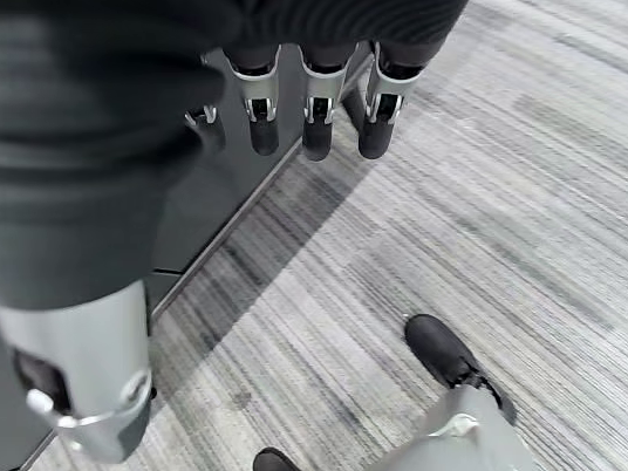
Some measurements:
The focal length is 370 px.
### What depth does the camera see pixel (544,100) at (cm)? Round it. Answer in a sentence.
The camera sees pixel (544,100) at a depth of 63 centimeters.

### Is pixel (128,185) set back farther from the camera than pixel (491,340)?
Nope.

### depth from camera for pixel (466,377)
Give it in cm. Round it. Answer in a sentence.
Pixel (466,377) appears at a camera distance of 53 centimeters.

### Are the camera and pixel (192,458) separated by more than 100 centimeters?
Nope.

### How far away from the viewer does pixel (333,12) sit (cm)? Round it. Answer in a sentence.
Pixel (333,12) lies at roughly 7 centimeters from the camera.

